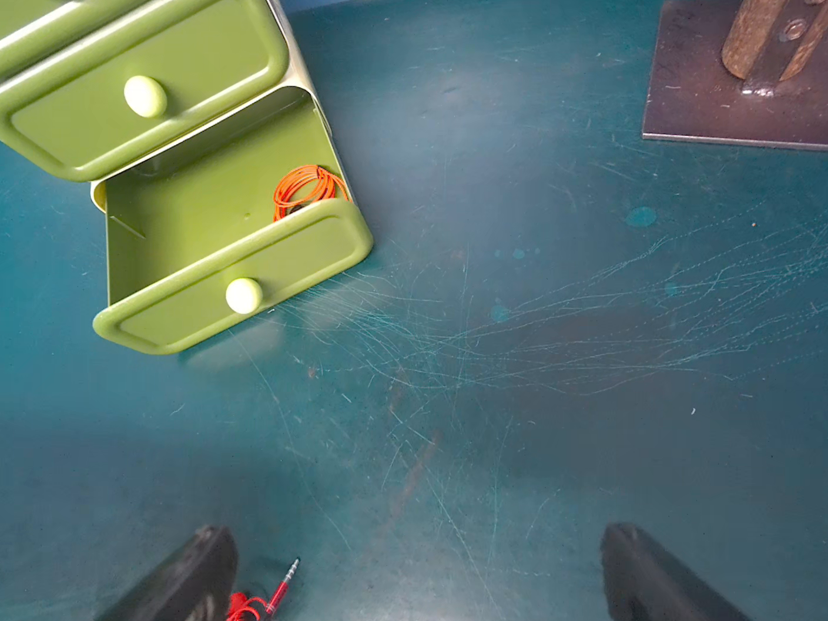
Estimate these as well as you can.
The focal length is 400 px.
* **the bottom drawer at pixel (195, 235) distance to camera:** 36.6 centimeters
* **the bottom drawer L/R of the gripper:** left
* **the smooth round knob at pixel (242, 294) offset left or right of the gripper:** left: 12.0 centimeters
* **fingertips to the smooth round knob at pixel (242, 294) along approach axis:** 20.0 centimeters
